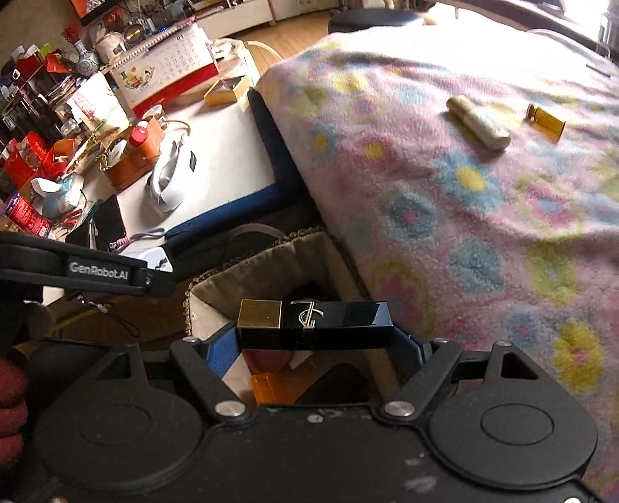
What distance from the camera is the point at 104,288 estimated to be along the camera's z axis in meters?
0.09

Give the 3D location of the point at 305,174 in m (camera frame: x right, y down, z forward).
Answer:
(-0.018, -0.107, 0.375)

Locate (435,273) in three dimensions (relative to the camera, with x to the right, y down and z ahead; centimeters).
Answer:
(9.1, 1.5, 21.2)

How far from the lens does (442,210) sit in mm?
227

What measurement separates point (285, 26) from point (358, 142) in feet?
7.70

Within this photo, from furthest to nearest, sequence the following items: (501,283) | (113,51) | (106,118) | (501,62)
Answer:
1. (113,51)
2. (106,118)
3. (501,62)
4. (501,283)

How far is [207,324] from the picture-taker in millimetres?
310

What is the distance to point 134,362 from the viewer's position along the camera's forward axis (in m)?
0.07

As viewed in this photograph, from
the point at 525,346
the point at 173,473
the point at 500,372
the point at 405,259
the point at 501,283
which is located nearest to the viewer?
the point at 173,473

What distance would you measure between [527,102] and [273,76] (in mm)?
453

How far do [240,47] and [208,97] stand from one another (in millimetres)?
366

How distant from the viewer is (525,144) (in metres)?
0.23

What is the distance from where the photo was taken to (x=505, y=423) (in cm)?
4.4

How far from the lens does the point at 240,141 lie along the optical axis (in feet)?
1.59

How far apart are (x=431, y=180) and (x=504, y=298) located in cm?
12.2

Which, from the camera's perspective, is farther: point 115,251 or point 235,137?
point 235,137

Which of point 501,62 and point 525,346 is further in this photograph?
point 501,62

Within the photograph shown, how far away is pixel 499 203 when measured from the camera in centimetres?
21.0

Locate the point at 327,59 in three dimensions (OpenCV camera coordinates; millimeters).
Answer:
(16, -335, 415)

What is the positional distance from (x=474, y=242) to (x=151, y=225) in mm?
458

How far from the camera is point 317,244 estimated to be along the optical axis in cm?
31.9

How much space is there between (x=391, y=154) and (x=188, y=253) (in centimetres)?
32.5
